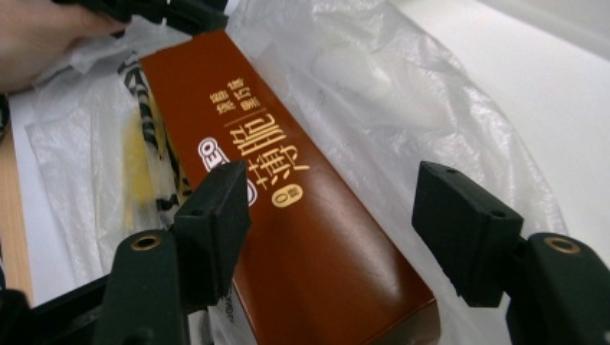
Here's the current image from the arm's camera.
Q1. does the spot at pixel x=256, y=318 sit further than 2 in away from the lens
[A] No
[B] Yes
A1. [B]

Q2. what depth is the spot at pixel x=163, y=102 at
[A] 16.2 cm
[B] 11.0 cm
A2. [A]

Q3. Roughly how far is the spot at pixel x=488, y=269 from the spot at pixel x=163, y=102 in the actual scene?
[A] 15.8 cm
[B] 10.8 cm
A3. [A]

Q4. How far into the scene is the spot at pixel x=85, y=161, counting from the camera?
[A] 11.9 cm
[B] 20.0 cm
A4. [B]

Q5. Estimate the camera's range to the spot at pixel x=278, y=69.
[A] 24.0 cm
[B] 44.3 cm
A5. [A]

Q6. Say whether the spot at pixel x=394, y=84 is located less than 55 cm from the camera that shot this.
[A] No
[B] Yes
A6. [B]

